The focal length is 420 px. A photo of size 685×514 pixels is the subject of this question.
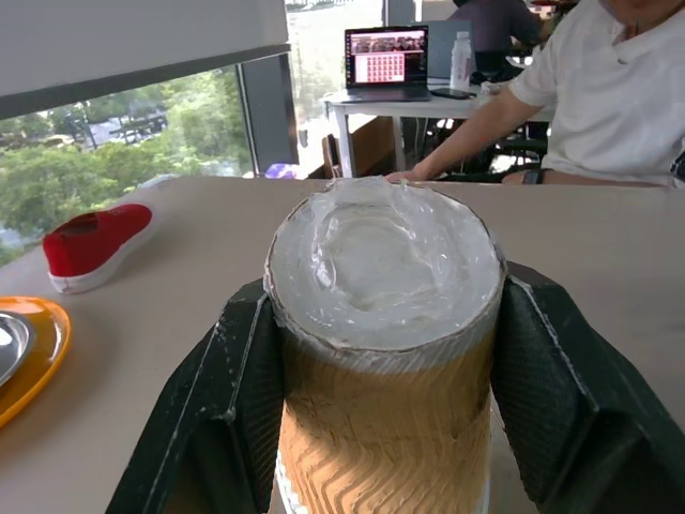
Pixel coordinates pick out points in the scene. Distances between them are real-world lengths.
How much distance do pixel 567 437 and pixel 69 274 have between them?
441 mm

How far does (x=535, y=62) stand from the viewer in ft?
3.002

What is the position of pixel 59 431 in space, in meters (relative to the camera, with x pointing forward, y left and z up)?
(0.268, 0.183, -0.111)

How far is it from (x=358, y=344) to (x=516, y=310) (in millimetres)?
29

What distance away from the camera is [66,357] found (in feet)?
1.080

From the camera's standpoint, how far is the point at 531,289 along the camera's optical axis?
0.243 ft

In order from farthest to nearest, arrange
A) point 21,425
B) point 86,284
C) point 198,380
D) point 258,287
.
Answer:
point 86,284, point 21,425, point 258,287, point 198,380

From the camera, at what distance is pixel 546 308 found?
0.069 m

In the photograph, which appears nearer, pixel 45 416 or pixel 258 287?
pixel 258 287

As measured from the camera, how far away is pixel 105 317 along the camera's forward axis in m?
0.376

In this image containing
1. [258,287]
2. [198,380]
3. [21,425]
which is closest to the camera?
[198,380]

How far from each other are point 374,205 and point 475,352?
0.041m

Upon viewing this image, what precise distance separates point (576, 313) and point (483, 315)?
1.5 cm

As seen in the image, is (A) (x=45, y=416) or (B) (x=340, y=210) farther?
(A) (x=45, y=416)

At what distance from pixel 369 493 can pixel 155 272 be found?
0.406m

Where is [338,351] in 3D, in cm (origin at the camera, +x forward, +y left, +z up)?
(7.0, 0.1, -1.5)

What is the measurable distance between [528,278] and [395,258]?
0.026 m

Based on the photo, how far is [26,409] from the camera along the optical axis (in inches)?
11.20

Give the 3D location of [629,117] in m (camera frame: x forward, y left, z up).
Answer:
(0.794, -0.546, 0.271)

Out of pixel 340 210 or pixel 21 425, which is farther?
pixel 21 425

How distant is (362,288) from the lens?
0.081m

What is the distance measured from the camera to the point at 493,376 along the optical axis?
0.281 feet

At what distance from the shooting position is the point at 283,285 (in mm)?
82
